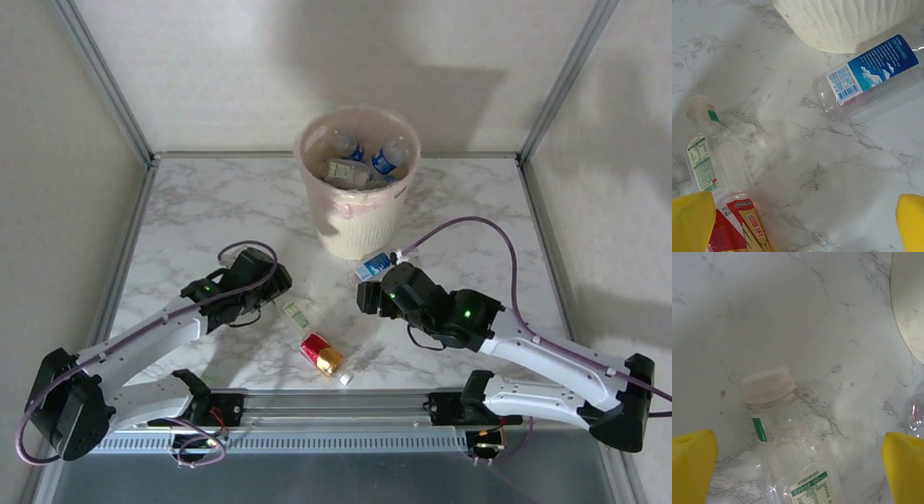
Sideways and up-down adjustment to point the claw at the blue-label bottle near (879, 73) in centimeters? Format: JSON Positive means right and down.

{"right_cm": 7.6, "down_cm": -1.6}

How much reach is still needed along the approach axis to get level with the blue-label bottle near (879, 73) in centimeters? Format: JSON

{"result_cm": 16.3}

